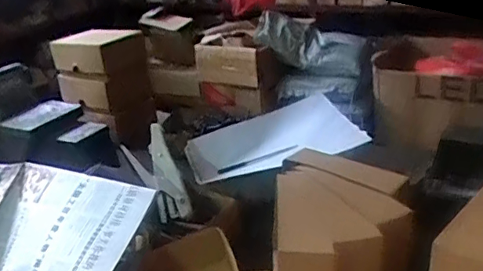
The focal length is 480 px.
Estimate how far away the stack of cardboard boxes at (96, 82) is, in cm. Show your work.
Opposite edges: (131, 29), (131, 148)
Real span ≈ 24.7 cm
Span in pixels = 148 − 29 = 119 px
Depth = focal length × real span / span in pixels = 480 × 24.7 / 119 = 99.6 cm
